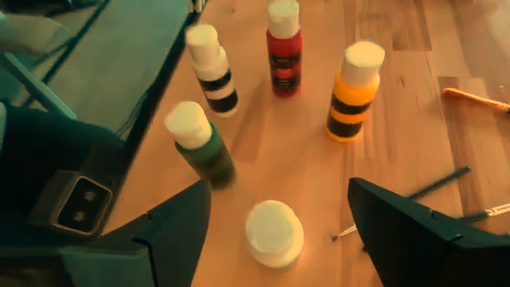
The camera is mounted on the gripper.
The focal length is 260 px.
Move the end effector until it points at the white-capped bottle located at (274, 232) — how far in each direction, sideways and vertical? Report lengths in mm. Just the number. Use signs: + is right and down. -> (-4, 31)
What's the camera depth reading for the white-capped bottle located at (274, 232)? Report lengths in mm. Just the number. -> 128
